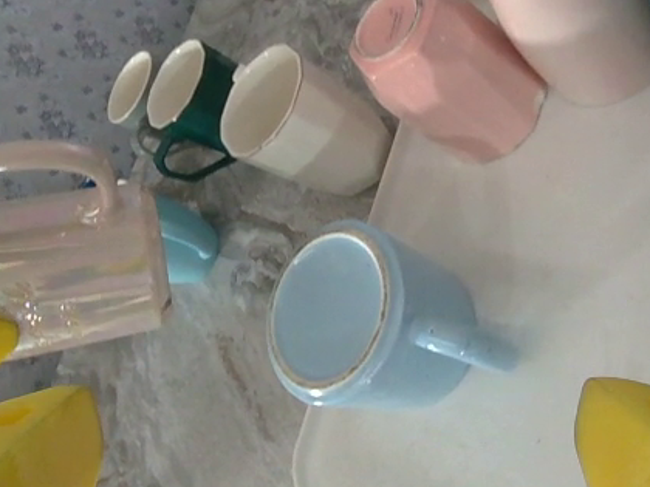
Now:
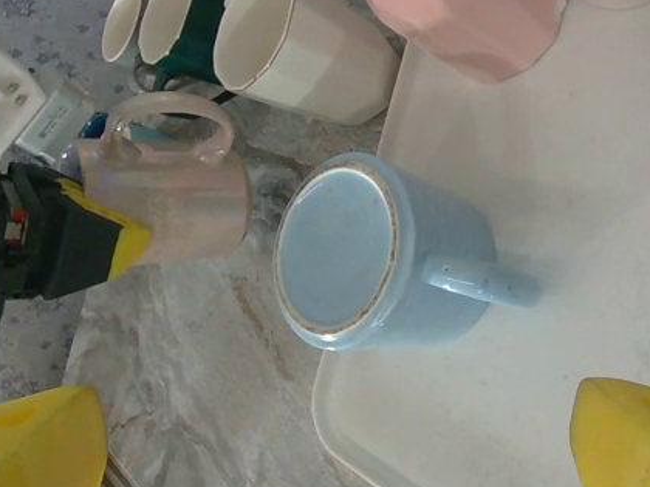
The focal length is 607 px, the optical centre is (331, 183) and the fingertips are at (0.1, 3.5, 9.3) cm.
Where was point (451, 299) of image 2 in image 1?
[434, 360]
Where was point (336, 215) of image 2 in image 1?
[331, 277]
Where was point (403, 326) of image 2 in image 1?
[388, 386]
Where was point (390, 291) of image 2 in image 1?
[379, 349]
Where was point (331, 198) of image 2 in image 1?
[327, 261]
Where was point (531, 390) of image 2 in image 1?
[507, 452]
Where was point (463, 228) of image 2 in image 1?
[448, 293]
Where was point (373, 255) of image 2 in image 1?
[364, 315]
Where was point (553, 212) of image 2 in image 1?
[529, 284]
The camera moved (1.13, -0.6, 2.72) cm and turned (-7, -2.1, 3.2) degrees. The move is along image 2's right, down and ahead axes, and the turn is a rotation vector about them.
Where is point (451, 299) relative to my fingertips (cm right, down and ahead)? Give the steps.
In image 1: (434, 360)
Lens distortion: small, but the point shifts too little to triangulate reliably
Depth by eye ≈ 30.1 cm
Right of the camera = (x − centre x) × depth ÷ focal length = (451 − 331) × 30.1 ÷ 607 = 6.0 cm
Down from the camera = (y − centre y) × depth ÷ focal length = (299 − 183) × 30.1 ÷ 607 = 5.8 cm
Offset = (right, down, depth) − fingertips = (6.0, 5.8, 30.1) − (0.1, 3.5, 9.3) = (5.9, 2.3, 20.8) cm
Between the fingers? no
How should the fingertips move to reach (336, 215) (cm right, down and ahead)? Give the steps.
In image 1: (331, 277)
Lens distortion: small
Corrected for the turn = (331, 277) rotated by (7, 2.1, -3.2) degrees = (356, 201)
Shift in x = 356 − 336 = 20 px
Pixels from centre = 356 − 331 = 25 px
Depth = (focal length × move right − pixels from centre × move ahead) ÷ shift = (607 × 1.13 − 25 × 2.72) ÷ 20 = (685.91 − 68) ÷ 20 = 617.91 ÷ 20 = 30.9 cm
Right of the camera = (x − centre x) × depth ÷ focal length = (336 − 331) × 30.9 ÷ 607 = 0.3 cm
Down from the camera = (y − centre y) × depth ÷ focal length = (215 − 183) × 30.9 ÷ 607 = 1.6 cm
Offset = (right, down, depth) − fingertips = (0.3, 1.6, 30.9) − (0.1, 3.5, 9.3) = (0.2, -1.9, 21.6) cm
Between the fingers? no
